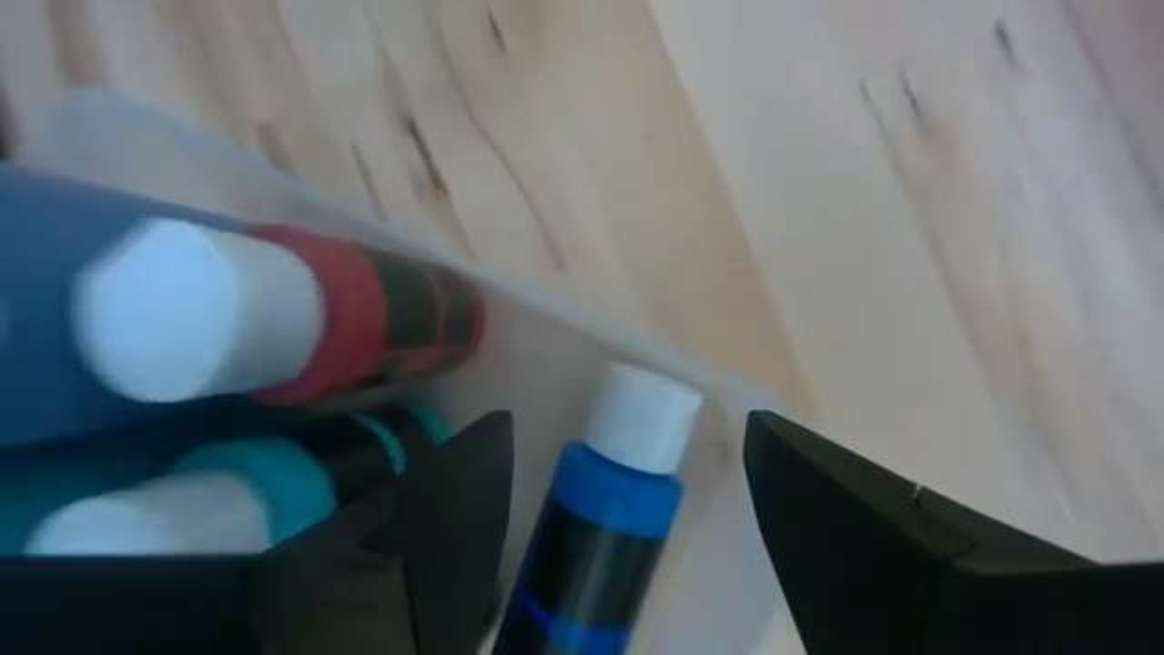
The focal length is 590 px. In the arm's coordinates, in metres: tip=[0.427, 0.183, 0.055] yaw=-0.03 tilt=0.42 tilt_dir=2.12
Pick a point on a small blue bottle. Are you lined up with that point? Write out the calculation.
Small blue bottle: at (615, 490)
Spot straight below the gripper: (666, 407)
Gap right in the picture ≈ -0.011 m
Gap up in the picture ≈ -0.019 m
Picture right, in the arm's axes = (cos(yaw), sin(yaw)) = (cos(-0.03), sin(-0.03)) = (1.000, -0.030)
Picture up, in the arm's axes = (-sin(yaw), cos(yaw)) = (0.030, 1.000)
Move = gap right × picture right + gap up × picture up = -0.011 × (1.000, -0.030) + (-0.019) × (0.030, 1.000) = (-0.012, -0.019) m
Target = tip + move = (0.427, 0.183) + (-0.012, -0.019) = (0.415, 0.164) m
Length of the move = √((-0.012)² + (-0.019)²) = 0.022 m
Lined up (within 0.02 m)? 0.022 ≥ 0.02, so no
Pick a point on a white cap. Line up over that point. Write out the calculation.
White cap: at (200, 312)
Spot straight below the gripper: (666, 407)
Gap right in the picture ≈ -0.059 m
Gap up in the picture ≈ 0.022 m
Picture right, in the arm's axes = (cos(yaw), sin(yaw)) = (cos(-0.03), sin(-0.03)) = (1.000, -0.030)
Picture up, in the arm's axes = (-sin(yaw), cos(yaw)) = (0.030, 1.000)
Move = gap right × picture right + gap up × picture up = -0.059 × (1.000, -0.030) + 0.022 × (0.030, 1.000) = (-0.058, 0.024) m
Target = tip + move = (0.427, 0.183) + (-0.058, 0.024) = (0.369, 0.207) m
Length of the move = √((-0.058)² + 0.024²) = 0.063 m
Lined up already (within 0.02 m)? 0.063 ≥ 0.02, so no
